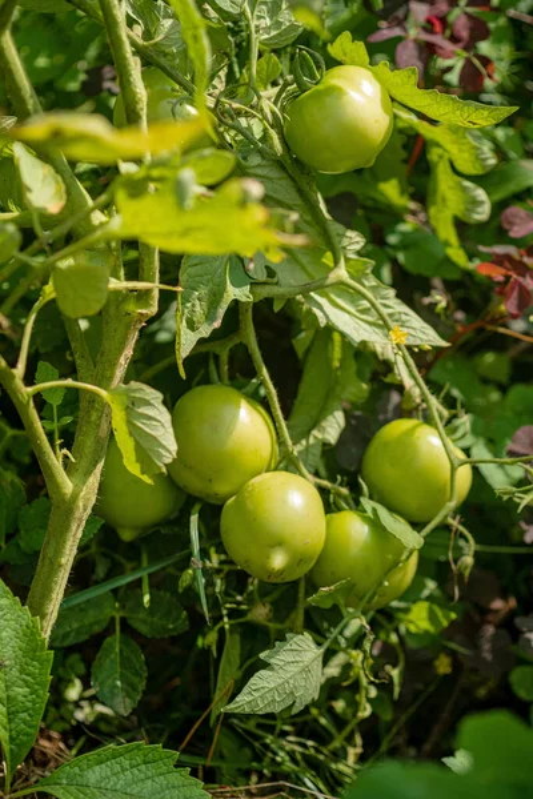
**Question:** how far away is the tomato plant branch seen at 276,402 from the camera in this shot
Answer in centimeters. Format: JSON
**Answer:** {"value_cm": 78.1}

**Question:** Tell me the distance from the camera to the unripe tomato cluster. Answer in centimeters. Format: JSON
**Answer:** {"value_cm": 73.5}

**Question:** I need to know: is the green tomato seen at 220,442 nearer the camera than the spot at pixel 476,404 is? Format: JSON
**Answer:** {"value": true}

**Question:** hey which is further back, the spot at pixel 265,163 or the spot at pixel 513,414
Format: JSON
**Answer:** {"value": "spot at pixel 513,414"}

